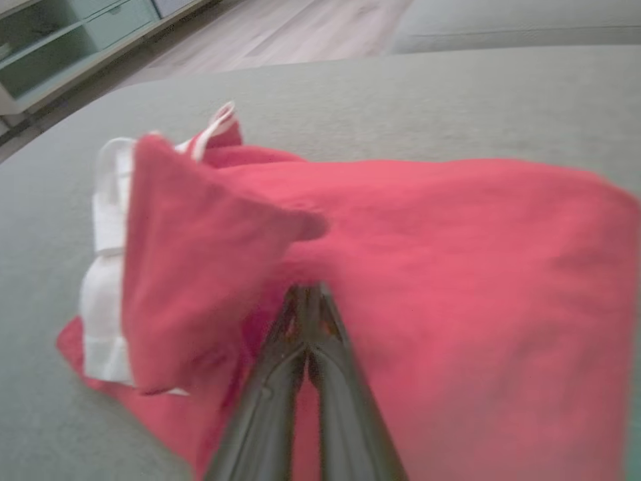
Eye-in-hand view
Query: Can you see whether the low cabinet at (42,46) or the red garment at (477,301) is farther from the camera?
Result: the low cabinet
Query: does the spot at (458,135) exceed 10 in in distance from the camera
Answer yes or no.
Result: no
Query: Determine the distance from the red garment at (477,301) to the low cabinet at (42,46). Roughly is fine.
Result: approximately 89 in
Query: Please give distance of the spot at (185,106) from the spot at (458,135). Roughly is fine.
Result: approximately 10 in
